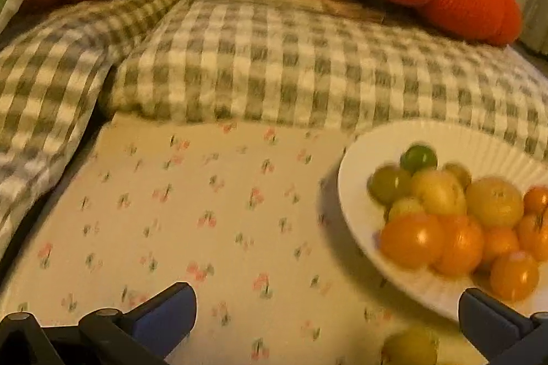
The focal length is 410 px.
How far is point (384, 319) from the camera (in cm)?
24.9
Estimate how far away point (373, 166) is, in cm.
30.9
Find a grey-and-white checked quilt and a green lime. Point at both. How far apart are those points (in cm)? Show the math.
Grey-and-white checked quilt: at (224, 55), depth ≈ 34.8 cm
Green lime: at (390, 181), depth ≈ 27.6 cm
Gap across the image ≈ 17.8 cm
Depth gap = 34.8 − 27.6 = 7.2 cm
Total distance = √(gap across the image² + depth gap²) = √(17.8² + 7.2²) = 19.2 cm
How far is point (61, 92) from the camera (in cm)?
27.5
